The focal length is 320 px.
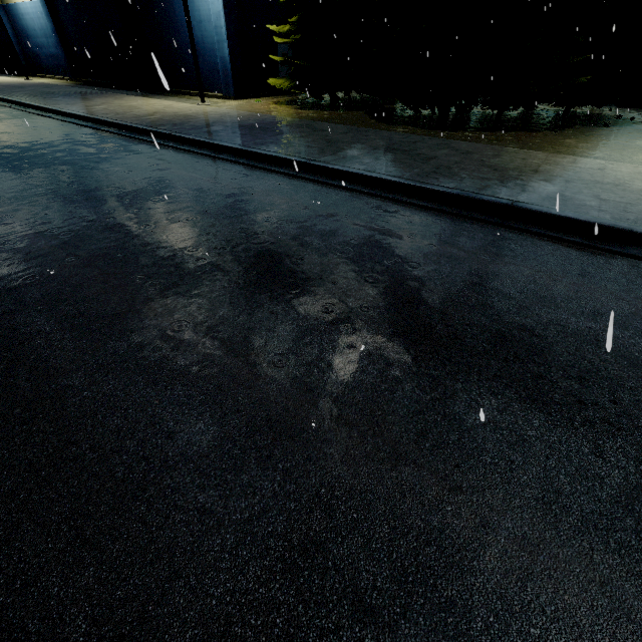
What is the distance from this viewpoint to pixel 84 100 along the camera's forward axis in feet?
55.1

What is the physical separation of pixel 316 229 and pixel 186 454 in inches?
168

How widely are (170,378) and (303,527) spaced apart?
181 centimetres

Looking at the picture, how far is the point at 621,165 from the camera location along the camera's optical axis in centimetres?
839

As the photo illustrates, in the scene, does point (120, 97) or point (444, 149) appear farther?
point (120, 97)

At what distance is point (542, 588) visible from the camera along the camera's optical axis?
1891 millimetres

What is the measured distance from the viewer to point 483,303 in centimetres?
406

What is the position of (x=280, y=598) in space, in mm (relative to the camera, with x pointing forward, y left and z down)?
(1839, 233, 1589)

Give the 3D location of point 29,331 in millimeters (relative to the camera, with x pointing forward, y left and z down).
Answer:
(3531, 3206, 116)

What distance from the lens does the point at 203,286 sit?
4.26m

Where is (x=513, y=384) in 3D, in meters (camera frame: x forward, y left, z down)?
(3.06, -1.83, 0.61)

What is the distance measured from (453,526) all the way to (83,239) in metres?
6.30

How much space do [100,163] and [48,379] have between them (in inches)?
326

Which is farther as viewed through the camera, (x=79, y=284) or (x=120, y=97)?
(x=120, y=97)

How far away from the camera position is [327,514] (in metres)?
2.18

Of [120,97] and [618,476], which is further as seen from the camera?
[120,97]

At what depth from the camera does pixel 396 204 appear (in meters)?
6.70

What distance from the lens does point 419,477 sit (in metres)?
2.37

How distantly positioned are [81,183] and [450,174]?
28.2 ft

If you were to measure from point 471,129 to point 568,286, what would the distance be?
1147 cm

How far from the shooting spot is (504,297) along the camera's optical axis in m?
4.16

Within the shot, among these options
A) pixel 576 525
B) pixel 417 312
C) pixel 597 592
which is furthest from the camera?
pixel 417 312

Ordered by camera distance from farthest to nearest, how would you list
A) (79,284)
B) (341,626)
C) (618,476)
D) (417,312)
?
(79,284), (417,312), (618,476), (341,626)
